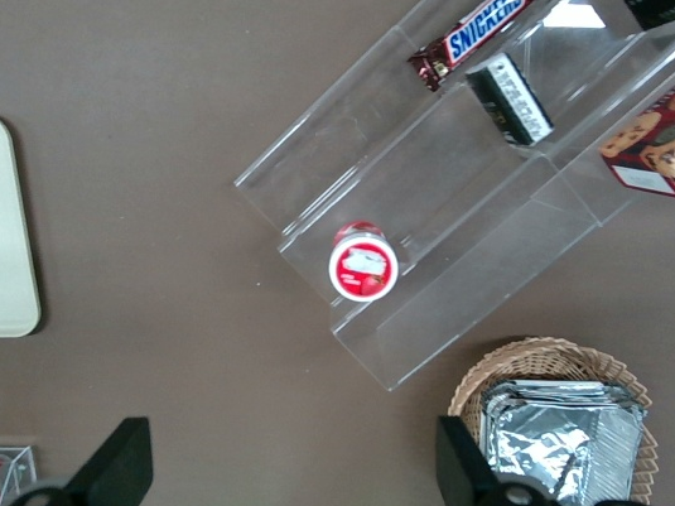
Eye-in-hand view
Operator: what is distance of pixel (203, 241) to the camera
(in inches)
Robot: about 22.2 in
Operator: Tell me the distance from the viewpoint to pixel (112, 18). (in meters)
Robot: about 0.507 m
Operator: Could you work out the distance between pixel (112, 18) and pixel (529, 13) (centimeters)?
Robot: about 43.0 cm
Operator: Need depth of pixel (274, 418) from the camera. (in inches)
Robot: about 24.3 in
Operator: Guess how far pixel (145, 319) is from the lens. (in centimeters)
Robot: about 58.7 cm
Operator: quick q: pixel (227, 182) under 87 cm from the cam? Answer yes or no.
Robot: yes
